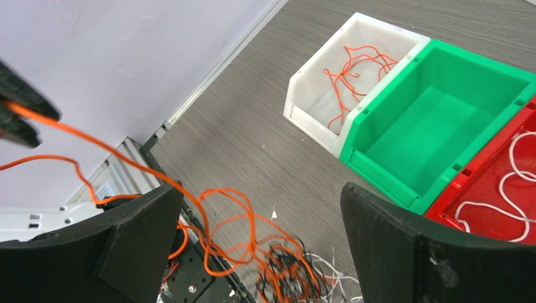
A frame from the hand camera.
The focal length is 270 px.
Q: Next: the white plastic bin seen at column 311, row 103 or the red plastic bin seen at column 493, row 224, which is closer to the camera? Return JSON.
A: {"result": "red plastic bin"}
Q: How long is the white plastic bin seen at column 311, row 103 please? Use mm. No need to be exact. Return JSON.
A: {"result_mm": 185}
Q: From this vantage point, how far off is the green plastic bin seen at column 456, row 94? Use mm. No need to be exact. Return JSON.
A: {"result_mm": 359}
